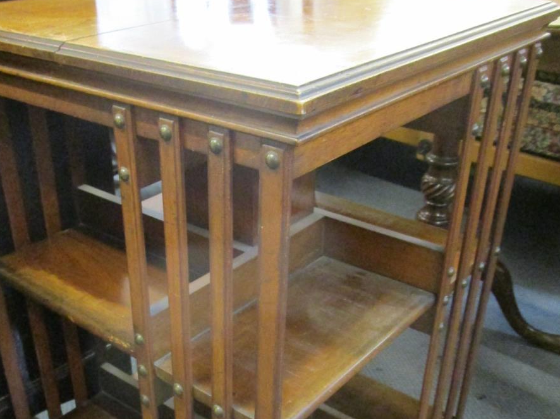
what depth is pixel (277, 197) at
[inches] 33.4 in.
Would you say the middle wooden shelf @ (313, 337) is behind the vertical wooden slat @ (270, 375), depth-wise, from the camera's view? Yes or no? Yes.
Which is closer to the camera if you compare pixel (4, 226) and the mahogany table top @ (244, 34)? The mahogany table top @ (244, 34).
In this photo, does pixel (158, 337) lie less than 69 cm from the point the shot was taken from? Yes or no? No.
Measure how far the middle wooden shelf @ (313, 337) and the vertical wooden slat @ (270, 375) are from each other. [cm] 19.7 cm.
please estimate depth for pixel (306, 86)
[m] 0.799 m.
